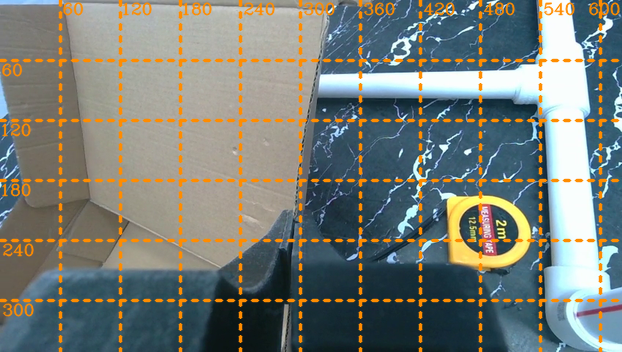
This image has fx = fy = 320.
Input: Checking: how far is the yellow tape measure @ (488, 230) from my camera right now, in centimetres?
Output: 23.7
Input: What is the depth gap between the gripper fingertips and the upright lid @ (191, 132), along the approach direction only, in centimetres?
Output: 8.7
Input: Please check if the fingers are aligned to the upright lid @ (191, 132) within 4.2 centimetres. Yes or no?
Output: no
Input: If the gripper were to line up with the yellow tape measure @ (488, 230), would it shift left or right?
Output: right
